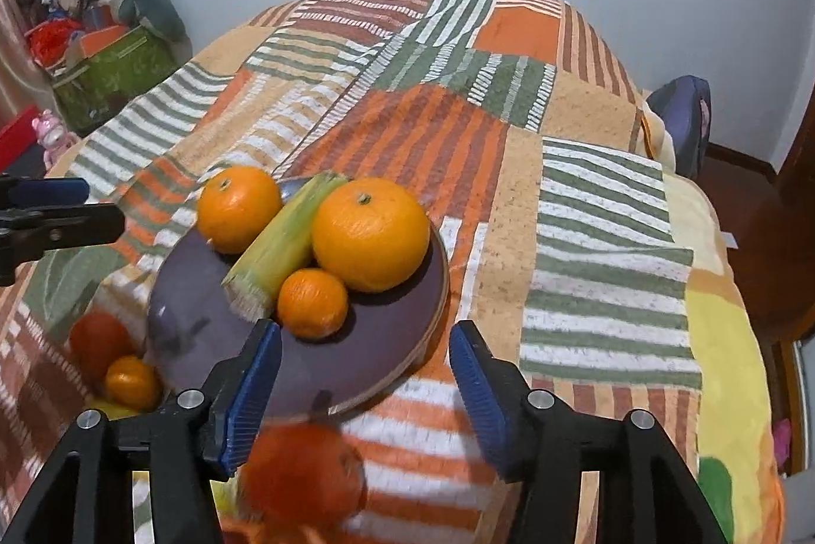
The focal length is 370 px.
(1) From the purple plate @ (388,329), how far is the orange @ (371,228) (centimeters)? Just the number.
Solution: 5.4
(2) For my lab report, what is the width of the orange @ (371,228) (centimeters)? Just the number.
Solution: 6.3
